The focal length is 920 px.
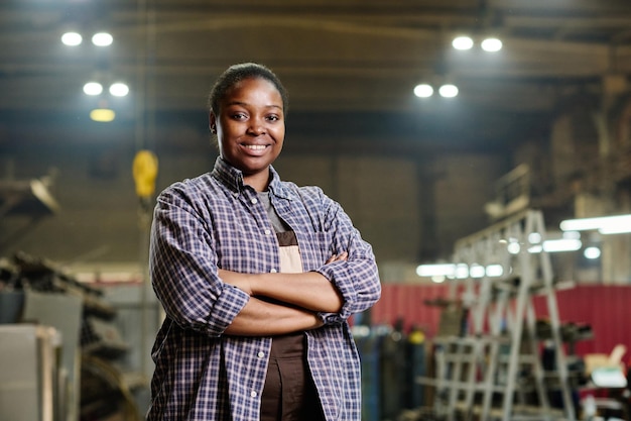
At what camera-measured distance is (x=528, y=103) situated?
44.6 feet

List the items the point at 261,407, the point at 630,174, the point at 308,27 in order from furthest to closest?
the point at 630,174
the point at 308,27
the point at 261,407

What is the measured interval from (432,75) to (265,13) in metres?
2.21

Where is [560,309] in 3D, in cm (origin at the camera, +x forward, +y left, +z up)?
(1239, -330, -133)

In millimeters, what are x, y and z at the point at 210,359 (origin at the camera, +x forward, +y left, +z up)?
(1530, 175, -248)

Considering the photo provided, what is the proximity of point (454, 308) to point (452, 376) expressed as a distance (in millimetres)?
794

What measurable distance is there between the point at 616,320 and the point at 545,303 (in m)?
0.95

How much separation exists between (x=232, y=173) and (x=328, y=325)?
12.8 inches

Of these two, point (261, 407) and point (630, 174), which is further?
point (630, 174)

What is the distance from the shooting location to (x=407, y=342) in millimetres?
9906

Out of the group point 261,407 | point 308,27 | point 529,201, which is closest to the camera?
point 261,407

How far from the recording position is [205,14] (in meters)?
9.47

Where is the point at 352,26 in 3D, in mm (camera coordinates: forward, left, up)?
(9891, -395, 1967)

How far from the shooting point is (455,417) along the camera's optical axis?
805cm

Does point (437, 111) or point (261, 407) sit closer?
point (261, 407)

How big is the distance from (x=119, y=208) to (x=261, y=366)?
13950 millimetres

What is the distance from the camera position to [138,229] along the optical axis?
15.0 m

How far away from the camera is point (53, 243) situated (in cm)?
1506

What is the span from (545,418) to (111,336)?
3.90 metres

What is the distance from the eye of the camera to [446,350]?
841 centimetres

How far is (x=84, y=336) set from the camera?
7.48 metres

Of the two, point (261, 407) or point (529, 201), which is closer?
point (261, 407)

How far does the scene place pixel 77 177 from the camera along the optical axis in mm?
15070
